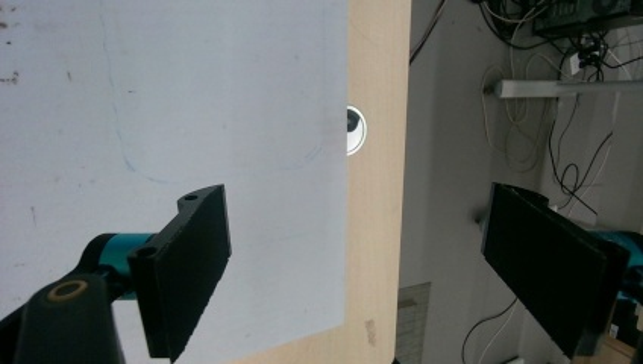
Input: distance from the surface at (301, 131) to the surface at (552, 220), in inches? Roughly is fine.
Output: 10
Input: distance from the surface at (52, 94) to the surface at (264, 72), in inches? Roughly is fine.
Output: 6
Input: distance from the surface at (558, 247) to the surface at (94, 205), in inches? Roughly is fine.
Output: 12
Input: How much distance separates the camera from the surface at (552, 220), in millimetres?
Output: 79
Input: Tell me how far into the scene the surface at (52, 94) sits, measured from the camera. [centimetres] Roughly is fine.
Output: 24
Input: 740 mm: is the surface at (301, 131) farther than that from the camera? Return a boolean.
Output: False
